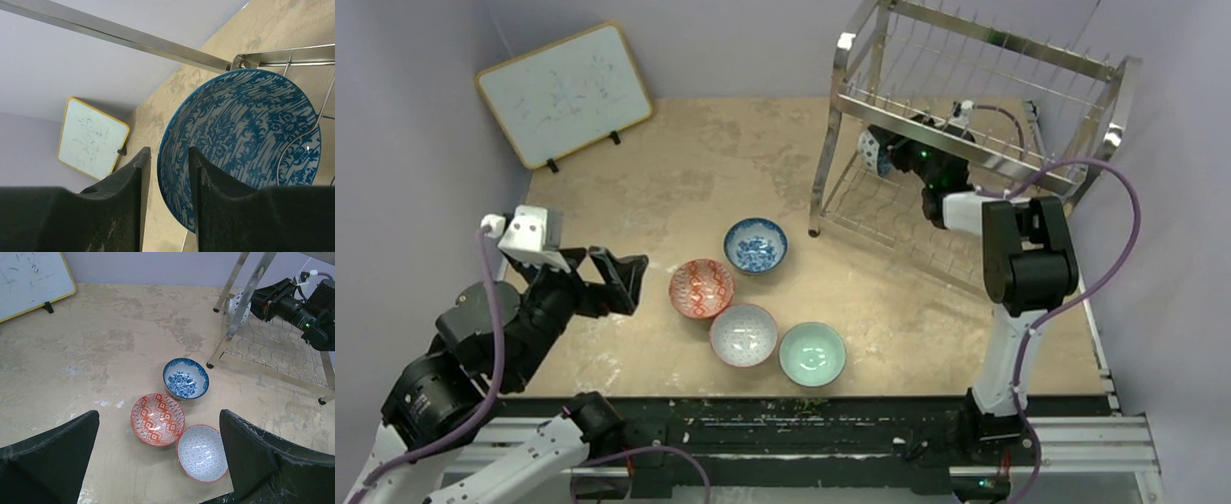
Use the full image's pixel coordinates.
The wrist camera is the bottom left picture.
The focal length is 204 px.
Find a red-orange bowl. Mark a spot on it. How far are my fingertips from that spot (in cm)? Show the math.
Where the fingertips would meet: at (158, 414), depth ≈ 14.8 cm
Red-orange bowl: at (156, 419), depth ≈ 48.1 cm
Forward = object depth - fingertip depth = 48.1 - 14.8 = 33.3 cm
Right of the fingertips ≈ -2.3 cm
Down from the fingertips ≈ 6.9 cm
Straight-line distance = sqrt(forward^2 + right^2 + down^2) = sqrt(33.3^2 + (-2.3)^2 + 6.9^2) = 34.1 cm
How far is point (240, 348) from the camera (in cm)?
68.7
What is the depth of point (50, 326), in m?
0.559
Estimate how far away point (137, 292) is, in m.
0.709
